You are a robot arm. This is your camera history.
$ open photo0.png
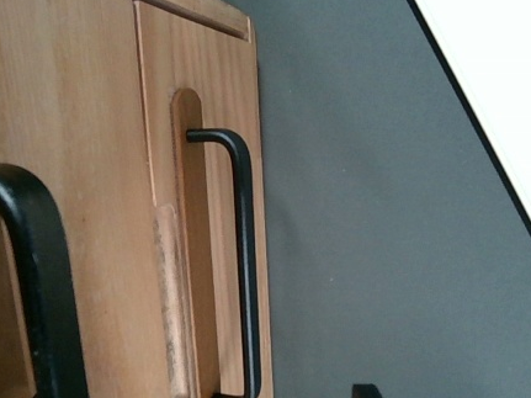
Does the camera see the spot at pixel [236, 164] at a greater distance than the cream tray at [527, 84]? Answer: no
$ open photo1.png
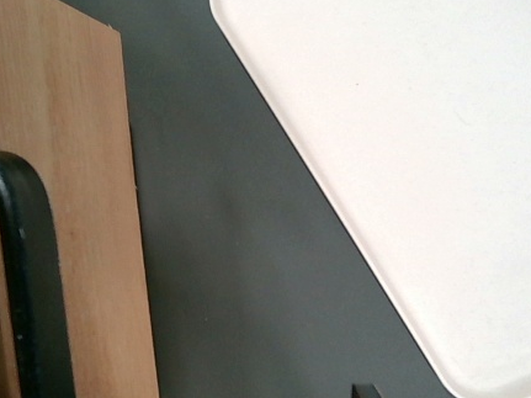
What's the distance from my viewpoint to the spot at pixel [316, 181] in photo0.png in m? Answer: Close to 0.375m.
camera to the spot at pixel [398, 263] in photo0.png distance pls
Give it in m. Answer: That's 0.366m.
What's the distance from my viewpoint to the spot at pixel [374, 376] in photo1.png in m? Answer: Somewhere near 0.361m.
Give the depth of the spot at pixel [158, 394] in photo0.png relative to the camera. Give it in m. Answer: I'd say 0.232m.
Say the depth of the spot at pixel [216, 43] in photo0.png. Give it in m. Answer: Estimated at 0.302m.
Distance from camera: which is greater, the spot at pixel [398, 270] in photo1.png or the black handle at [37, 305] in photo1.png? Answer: The spot at pixel [398, 270] in photo1.png.
